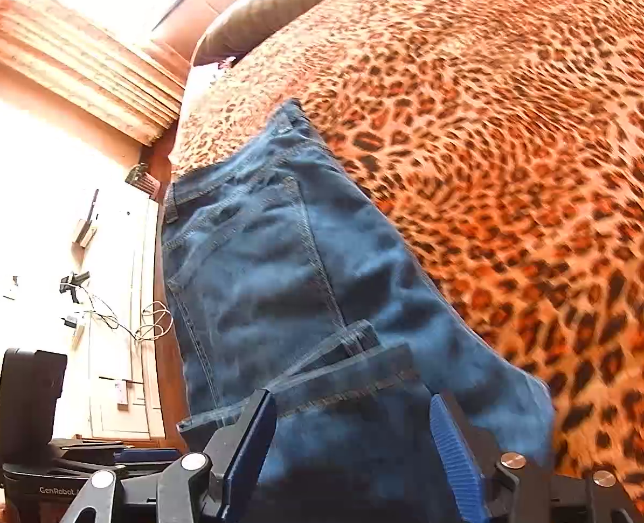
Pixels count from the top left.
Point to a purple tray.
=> I'd need a view that shows the purple tray, and this one doesn't.
